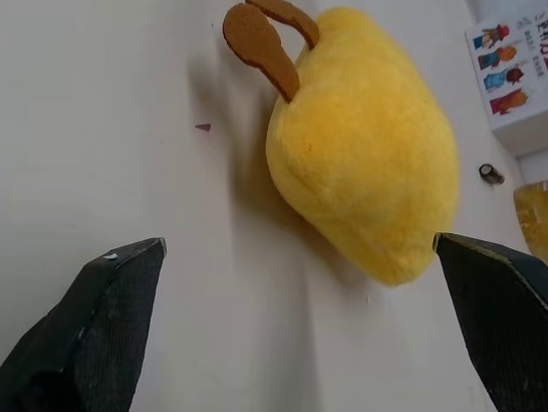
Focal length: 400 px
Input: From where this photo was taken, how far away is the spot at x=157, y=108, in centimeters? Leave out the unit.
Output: 12.0
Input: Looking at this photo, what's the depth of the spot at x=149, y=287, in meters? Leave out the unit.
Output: 0.086
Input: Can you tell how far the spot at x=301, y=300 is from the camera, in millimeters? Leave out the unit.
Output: 146
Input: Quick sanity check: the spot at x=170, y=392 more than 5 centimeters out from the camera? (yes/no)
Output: yes
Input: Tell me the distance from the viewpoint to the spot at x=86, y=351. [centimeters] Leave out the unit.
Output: 5.9
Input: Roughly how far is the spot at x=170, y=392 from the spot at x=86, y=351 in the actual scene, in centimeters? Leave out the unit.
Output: 4.4
